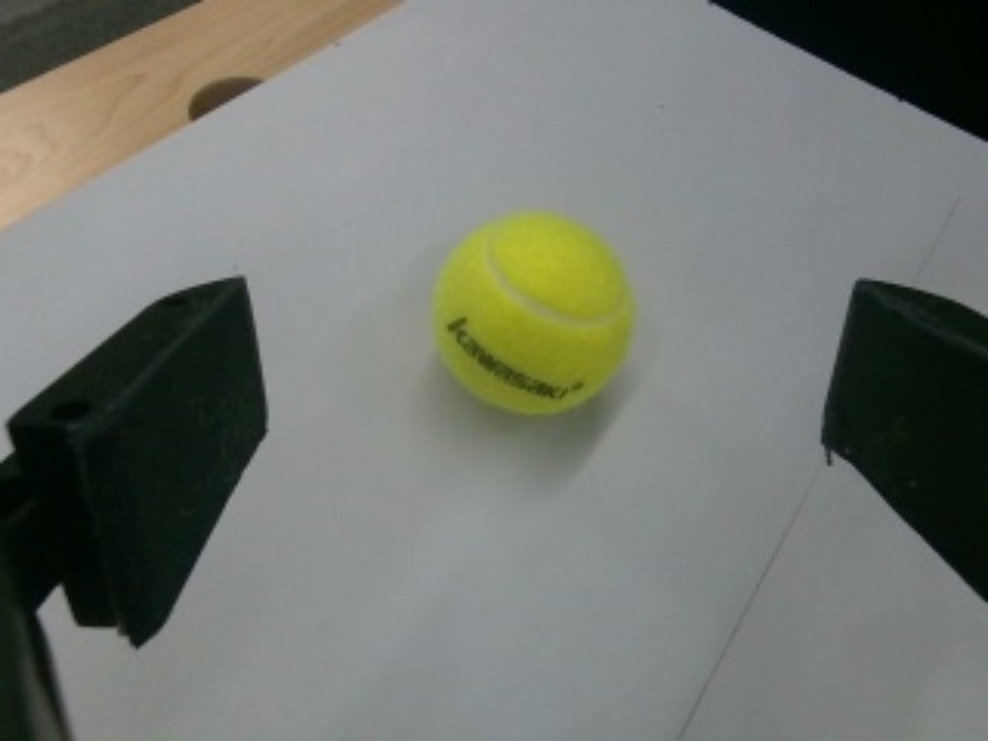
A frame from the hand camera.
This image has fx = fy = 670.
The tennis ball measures 6.2 centimeters across.
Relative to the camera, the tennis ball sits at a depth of 19.4 centimeters.
